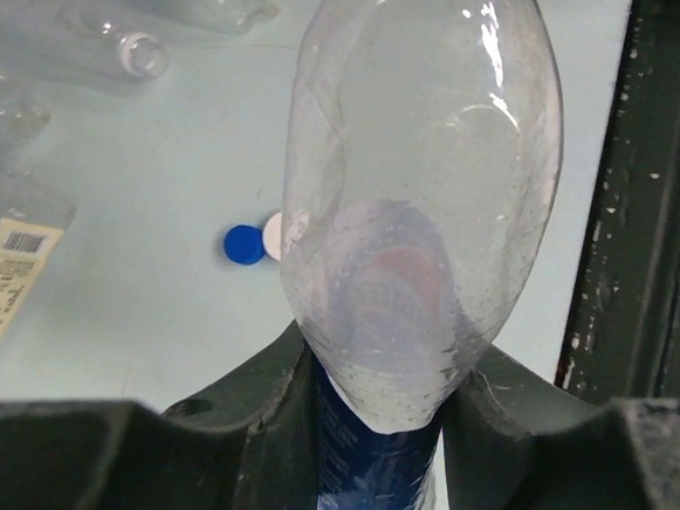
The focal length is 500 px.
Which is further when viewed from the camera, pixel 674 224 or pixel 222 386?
pixel 674 224

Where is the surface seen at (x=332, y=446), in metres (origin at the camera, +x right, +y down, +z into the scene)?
(-0.001, 0.038, 0.101)

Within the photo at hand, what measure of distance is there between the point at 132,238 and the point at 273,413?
1.239ft

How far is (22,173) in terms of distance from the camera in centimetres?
44.3

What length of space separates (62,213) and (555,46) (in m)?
0.404

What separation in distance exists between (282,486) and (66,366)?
39.9 cm

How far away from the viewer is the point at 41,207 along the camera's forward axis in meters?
0.408

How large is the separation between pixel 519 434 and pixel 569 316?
1.030 ft

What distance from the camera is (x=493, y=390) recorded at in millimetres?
80

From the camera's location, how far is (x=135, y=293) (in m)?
0.414

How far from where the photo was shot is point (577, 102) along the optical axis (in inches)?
13.66

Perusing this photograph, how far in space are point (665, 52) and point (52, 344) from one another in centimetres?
51.7

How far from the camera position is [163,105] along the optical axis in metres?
0.427

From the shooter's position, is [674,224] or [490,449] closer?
[490,449]

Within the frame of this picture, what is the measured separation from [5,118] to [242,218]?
0.209m

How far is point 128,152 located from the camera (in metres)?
0.430

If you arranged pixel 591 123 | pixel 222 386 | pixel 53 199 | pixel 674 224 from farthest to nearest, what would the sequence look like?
pixel 53 199
pixel 591 123
pixel 674 224
pixel 222 386

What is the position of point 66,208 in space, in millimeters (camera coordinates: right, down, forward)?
(-218, -37, 429)

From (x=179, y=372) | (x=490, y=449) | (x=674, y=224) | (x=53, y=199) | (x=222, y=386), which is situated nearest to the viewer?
(x=490, y=449)

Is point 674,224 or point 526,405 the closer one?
point 526,405

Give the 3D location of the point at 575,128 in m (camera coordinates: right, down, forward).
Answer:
(0.170, -0.092, 0.345)

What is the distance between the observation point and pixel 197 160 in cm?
41.4

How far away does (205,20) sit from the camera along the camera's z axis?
42.7 cm
